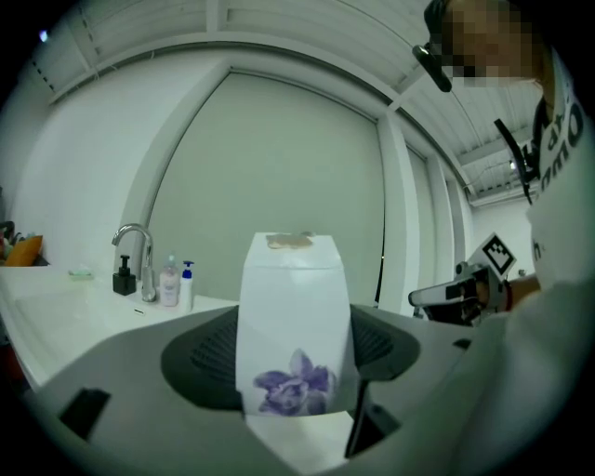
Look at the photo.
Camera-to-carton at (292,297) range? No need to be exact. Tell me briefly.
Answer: That's 8 centimetres.
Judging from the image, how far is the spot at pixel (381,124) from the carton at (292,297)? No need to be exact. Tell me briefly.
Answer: Just about 185 centimetres.
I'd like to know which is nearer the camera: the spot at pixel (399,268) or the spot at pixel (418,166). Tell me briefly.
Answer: The spot at pixel (399,268) is nearer.
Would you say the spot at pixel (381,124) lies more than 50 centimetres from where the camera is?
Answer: yes
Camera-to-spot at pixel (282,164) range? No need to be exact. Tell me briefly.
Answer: Around 79 centimetres.
